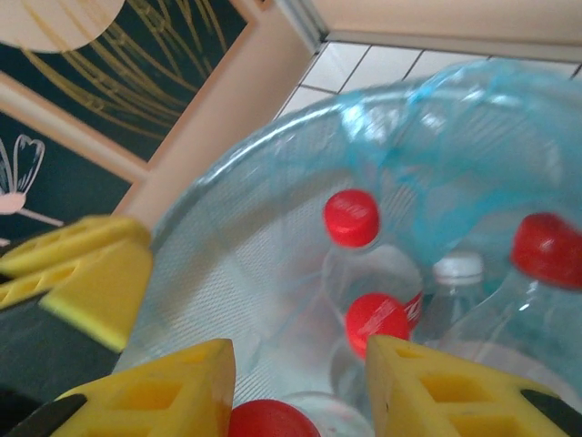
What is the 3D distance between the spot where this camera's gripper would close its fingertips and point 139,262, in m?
0.085

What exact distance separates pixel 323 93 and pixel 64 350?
1.862 feet

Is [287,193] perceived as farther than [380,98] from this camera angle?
Yes

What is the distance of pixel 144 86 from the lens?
1.885 ft

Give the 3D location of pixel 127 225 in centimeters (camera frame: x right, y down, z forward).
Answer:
(-7.6, 0.1, 16.6)

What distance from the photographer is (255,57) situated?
2.199ft

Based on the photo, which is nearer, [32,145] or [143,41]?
[32,145]

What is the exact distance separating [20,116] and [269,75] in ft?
1.373

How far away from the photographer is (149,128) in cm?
60.5

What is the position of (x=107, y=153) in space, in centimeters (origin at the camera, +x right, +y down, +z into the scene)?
(-29.8, -11.2, 58.1)

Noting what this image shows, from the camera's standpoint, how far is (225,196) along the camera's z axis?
0.675 feet

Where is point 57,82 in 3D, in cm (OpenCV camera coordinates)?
(-32.9, -19.8, 50.3)

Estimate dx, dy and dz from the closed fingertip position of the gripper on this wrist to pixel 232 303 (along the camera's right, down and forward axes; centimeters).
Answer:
(-3.9, 1.7, 13.2)

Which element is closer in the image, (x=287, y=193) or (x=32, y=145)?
(x=287, y=193)

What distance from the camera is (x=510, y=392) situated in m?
0.061

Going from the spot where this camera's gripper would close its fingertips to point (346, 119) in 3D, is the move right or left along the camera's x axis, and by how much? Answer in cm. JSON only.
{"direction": "right", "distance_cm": 2.4}

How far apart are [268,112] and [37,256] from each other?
22.68 inches

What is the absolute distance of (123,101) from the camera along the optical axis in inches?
22.23

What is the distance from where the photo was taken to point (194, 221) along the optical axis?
205 millimetres

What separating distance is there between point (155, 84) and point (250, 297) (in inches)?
19.10

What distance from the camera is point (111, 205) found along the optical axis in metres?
0.618

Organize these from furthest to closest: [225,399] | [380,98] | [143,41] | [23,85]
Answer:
1. [143,41]
2. [23,85]
3. [380,98]
4. [225,399]

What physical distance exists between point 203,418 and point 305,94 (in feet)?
2.074

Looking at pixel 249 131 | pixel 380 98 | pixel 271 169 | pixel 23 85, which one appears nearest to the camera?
pixel 380 98

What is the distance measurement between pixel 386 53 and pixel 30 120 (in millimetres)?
536

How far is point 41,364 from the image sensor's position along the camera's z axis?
12.5 cm

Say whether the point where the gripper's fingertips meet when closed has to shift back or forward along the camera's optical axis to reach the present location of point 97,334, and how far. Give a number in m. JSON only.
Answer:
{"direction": "forward", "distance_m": 0.036}
